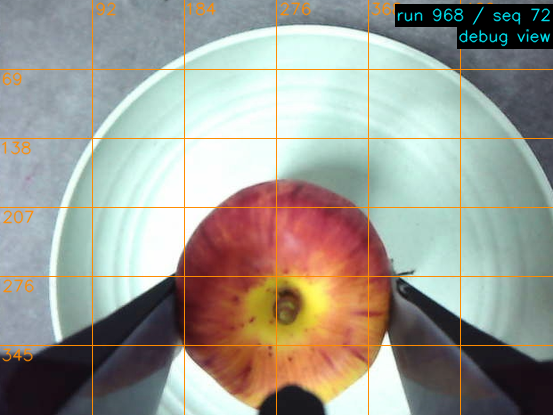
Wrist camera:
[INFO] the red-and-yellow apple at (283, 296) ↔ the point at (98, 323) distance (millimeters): 45
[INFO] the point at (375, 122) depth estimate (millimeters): 174
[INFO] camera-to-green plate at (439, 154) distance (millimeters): 166
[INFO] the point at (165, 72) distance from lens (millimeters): 163
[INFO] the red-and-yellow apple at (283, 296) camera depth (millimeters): 107
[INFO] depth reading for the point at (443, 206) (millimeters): 168
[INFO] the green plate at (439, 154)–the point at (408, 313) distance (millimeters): 83
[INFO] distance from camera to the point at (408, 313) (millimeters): 108
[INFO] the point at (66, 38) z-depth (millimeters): 199
